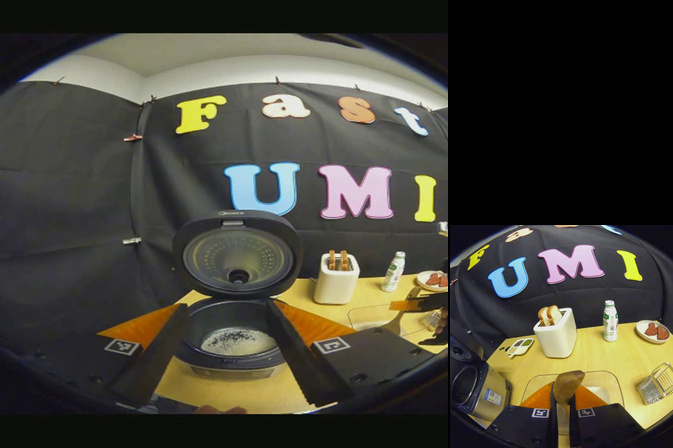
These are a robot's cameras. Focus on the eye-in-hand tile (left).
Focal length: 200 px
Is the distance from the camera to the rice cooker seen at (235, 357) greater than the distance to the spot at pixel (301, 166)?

no

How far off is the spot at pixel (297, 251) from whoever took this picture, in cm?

Roughly 33.3 cm.

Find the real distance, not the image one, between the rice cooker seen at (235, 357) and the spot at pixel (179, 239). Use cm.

It comes to 24.9 cm.

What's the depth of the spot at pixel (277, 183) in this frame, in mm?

814 mm, roughly.

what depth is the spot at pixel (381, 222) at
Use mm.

Roughly 699 mm.

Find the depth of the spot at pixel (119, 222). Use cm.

94.3 cm from the camera.

